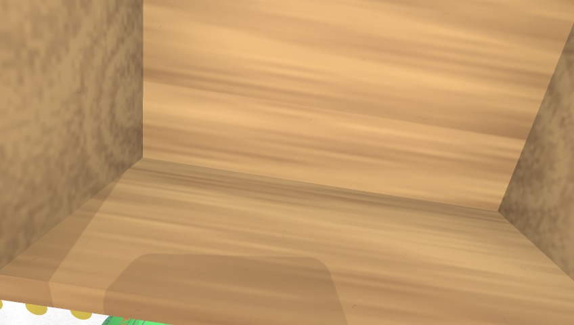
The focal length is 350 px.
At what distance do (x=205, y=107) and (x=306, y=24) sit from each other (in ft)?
0.151

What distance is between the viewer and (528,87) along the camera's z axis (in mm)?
121

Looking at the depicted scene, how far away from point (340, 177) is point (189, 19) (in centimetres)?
7.8

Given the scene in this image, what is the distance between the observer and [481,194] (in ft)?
0.446

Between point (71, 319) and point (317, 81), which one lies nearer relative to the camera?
point (317, 81)

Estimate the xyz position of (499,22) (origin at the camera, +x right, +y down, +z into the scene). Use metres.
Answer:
(0.069, -0.046, 0.115)

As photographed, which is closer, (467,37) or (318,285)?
(318,285)

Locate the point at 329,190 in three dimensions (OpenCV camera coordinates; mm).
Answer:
(16, 11, 133)

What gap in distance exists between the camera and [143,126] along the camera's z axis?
13.2 centimetres

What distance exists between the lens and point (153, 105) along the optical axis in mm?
129

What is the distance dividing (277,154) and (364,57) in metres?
0.046

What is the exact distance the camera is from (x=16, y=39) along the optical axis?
0.067 metres

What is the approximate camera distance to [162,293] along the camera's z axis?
0.237 feet

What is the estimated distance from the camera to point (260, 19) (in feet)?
0.385

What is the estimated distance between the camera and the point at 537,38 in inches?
4.56

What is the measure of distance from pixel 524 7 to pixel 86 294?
146mm

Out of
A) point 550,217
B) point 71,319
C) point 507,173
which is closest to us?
point 550,217
